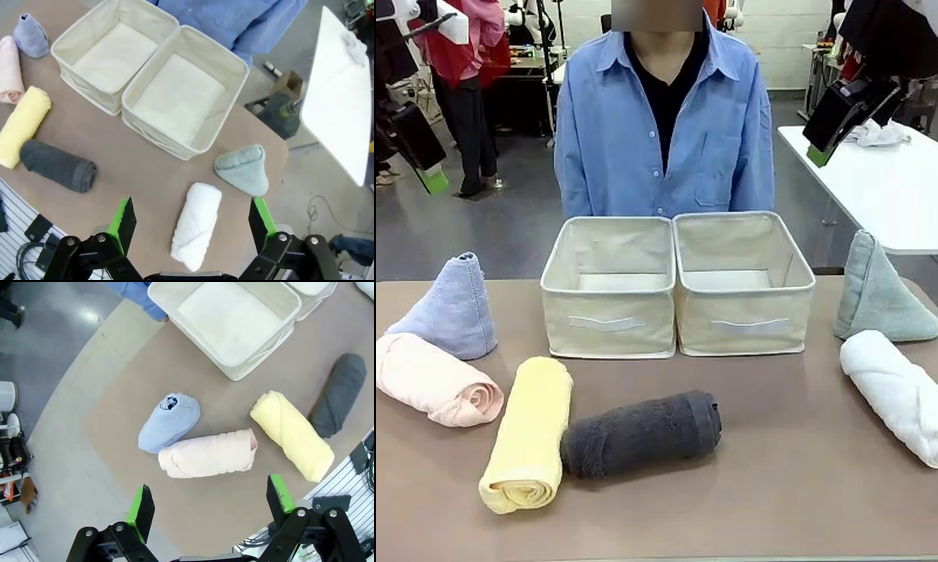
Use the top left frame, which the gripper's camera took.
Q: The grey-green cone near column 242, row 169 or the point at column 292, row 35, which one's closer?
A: That's the grey-green cone near column 242, row 169.
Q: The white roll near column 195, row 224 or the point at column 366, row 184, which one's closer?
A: That's the white roll near column 195, row 224.
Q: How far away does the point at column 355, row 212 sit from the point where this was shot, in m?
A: Looks like 2.052 metres.
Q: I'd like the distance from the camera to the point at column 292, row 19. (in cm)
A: Maybe 51.9 centimetres.
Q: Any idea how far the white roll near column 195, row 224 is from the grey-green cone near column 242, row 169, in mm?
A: About 172 millimetres.
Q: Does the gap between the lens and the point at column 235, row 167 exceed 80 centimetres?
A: Nope
